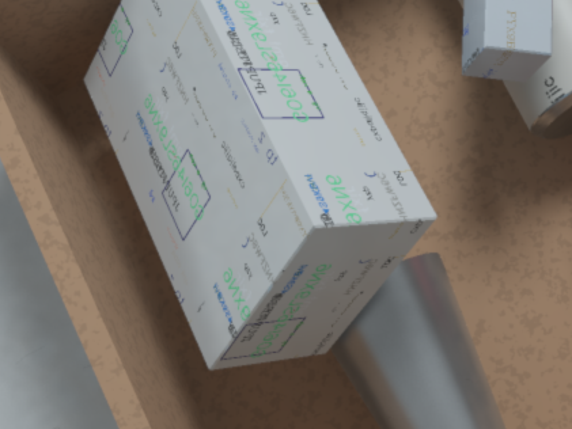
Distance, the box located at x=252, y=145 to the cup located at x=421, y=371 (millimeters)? 130 millimetres
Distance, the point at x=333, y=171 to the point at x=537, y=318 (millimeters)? 168 millimetres
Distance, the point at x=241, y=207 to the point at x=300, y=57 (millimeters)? 70 millimetres
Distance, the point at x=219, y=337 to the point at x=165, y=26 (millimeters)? 135 millimetres
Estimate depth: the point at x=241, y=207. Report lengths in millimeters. 528 millimetres
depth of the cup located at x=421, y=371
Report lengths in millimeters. 571 millimetres
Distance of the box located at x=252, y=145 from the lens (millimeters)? 520 millimetres
